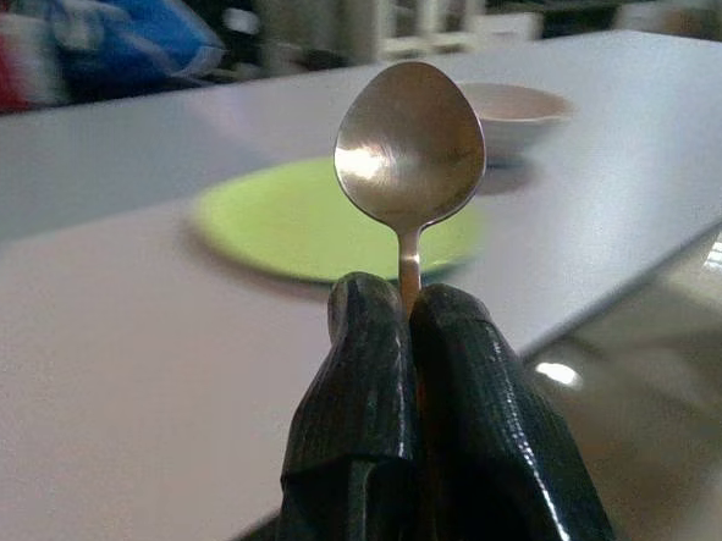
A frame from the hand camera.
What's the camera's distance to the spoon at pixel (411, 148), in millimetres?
About 131 mm.
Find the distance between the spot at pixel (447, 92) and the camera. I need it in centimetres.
About 13.4 cm.
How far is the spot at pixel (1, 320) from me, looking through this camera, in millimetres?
About 318 mm.
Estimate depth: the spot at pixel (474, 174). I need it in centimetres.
About 12.7 cm.
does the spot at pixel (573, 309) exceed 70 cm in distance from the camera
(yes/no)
No.
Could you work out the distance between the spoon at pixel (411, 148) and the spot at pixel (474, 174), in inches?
About 0.7 in.
